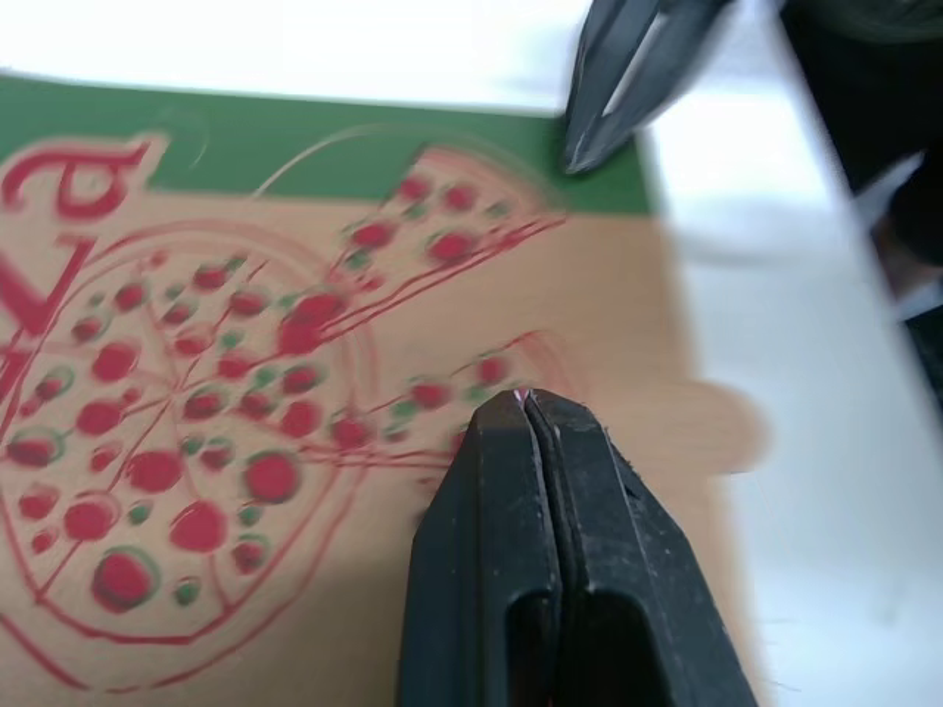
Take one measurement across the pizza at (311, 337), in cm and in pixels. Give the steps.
Real size ≈ 12.2 cm
Endpoints: (16, 565), (518, 179)
Size in pixels = √((518 − 16)² + (565 − 179)²) = 633 px
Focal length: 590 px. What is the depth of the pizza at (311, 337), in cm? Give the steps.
Distance = focal length × real size ÷ size in pixels = 590 × 12.2 ÷ 633 = 11.4 cm
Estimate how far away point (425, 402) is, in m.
0.110
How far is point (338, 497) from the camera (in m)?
0.098
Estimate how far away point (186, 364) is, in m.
0.111
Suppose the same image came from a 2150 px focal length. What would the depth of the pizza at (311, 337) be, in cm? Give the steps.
Distance = focal length × real size ÷ size in pixels = 2150 × 12.2 ÷ 633 = 41.4 cm
